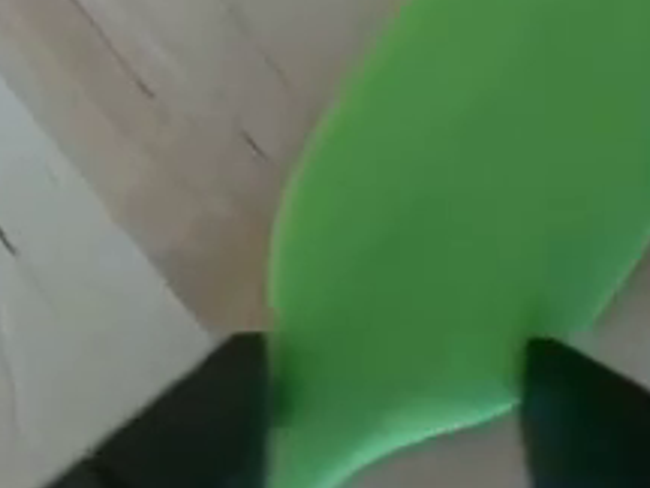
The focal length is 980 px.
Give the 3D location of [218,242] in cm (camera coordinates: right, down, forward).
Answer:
(-1.2, 0.0, 11.2)

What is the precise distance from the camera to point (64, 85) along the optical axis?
4.32 inches

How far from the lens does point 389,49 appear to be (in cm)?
10.5

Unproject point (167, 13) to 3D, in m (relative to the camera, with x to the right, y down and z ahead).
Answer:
(-0.018, -0.026, 0.109)

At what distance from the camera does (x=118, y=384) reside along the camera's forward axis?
0.375ft

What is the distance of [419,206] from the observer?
0.105 m

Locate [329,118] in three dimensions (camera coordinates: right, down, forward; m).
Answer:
(0.000, -0.014, 0.109)

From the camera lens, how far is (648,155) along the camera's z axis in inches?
4.15

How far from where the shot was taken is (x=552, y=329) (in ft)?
0.353

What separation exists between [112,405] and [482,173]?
0.050 meters

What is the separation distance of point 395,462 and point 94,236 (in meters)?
0.044

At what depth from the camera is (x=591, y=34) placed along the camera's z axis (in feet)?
0.338

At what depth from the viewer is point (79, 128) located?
110 mm

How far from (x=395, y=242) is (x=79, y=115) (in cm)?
3.9

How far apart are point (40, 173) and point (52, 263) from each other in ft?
0.034

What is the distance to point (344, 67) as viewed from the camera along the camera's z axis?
110 mm

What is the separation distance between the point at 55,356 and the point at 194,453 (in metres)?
0.043
